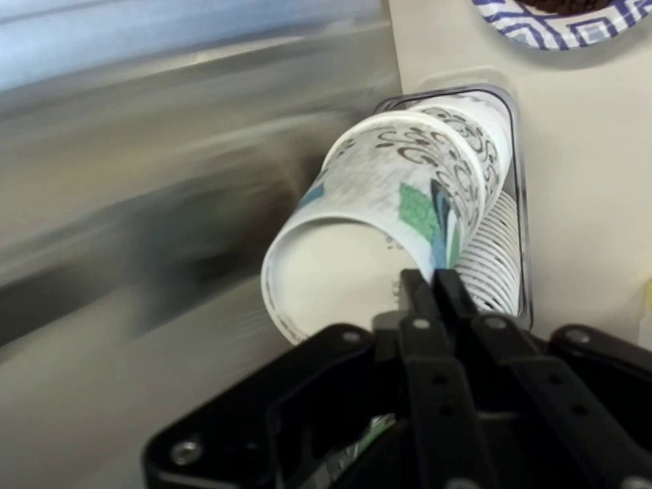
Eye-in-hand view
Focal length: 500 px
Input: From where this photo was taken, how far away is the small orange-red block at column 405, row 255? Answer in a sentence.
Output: There isn't a small orange-red block in this view.
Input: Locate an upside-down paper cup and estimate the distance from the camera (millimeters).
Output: column 373, row 197, 175 mm
